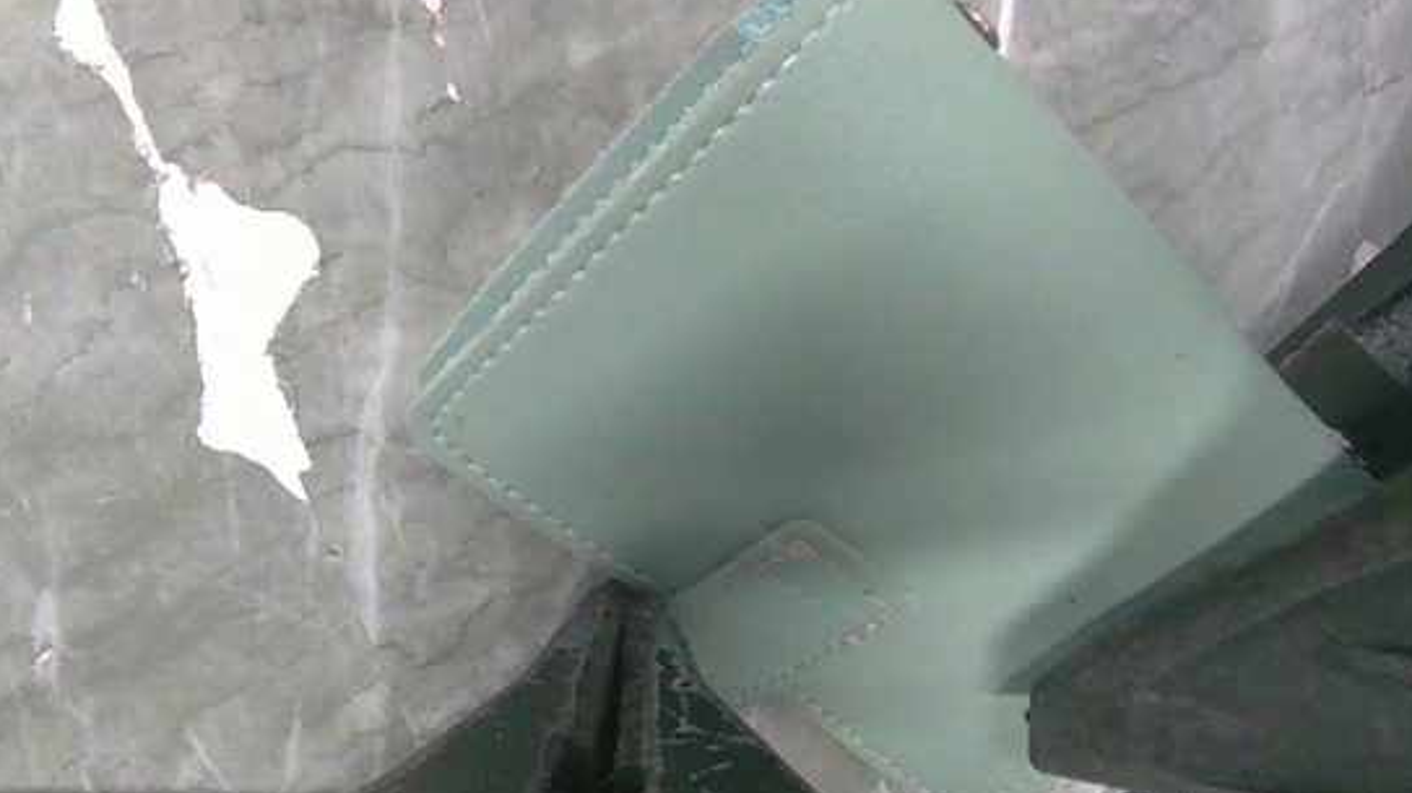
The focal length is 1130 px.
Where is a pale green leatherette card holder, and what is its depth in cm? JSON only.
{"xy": [849, 375], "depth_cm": 12.2}
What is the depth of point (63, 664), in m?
0.130
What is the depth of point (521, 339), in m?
0.119
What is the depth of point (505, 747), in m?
0.092
